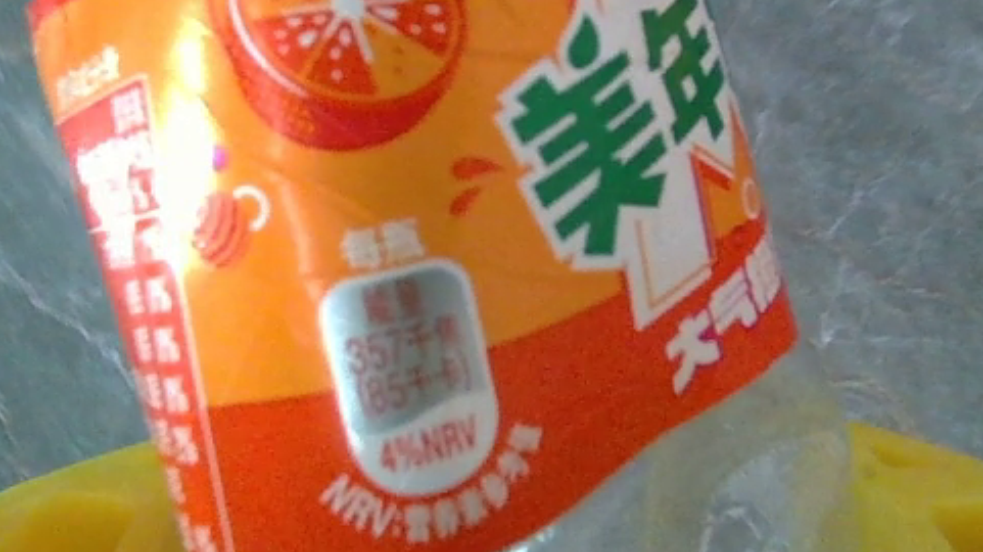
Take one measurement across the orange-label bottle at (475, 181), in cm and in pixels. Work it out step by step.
Physical size: about 5.3 cm
Edge pixels: (107, 278), (738, 113)
Size in pixels = sqrt((738 - 107)^2 + (278 - 113)^2) = 652 px
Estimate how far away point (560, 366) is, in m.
0.058
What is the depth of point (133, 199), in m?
0.056
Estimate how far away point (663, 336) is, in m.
0.062
